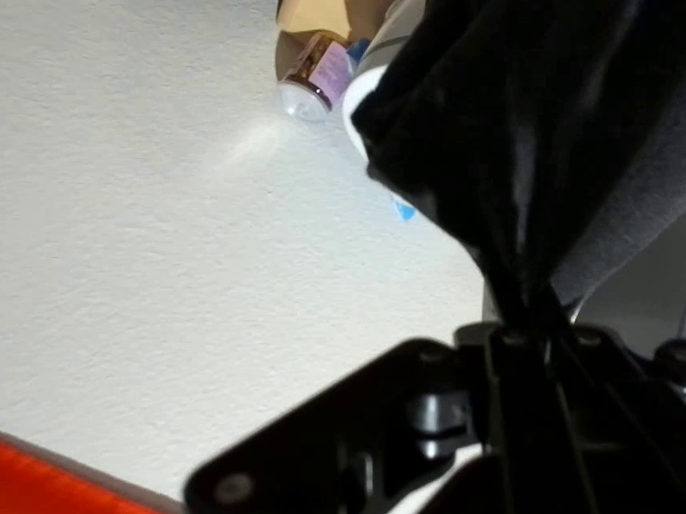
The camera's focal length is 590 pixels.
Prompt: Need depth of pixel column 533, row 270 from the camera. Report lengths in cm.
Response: 14.3 centimeters

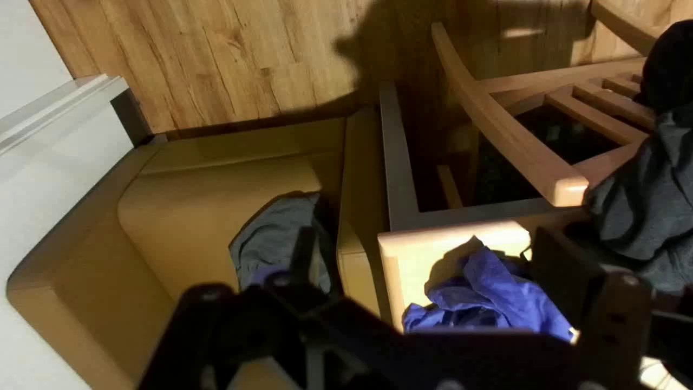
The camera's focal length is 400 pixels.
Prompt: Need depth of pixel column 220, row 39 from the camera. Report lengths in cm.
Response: 113.0 centimeters

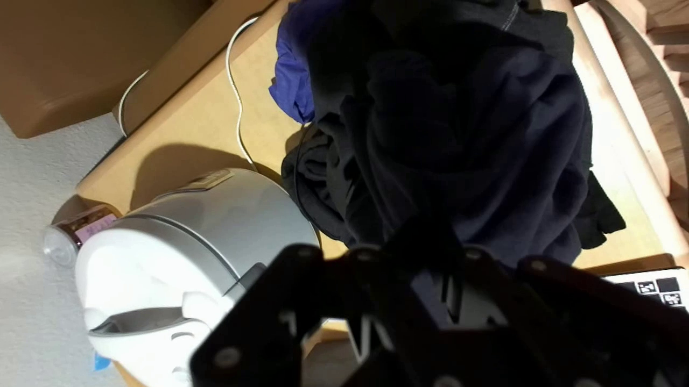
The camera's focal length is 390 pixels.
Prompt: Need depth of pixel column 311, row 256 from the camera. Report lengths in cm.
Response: 12.1 centimeters

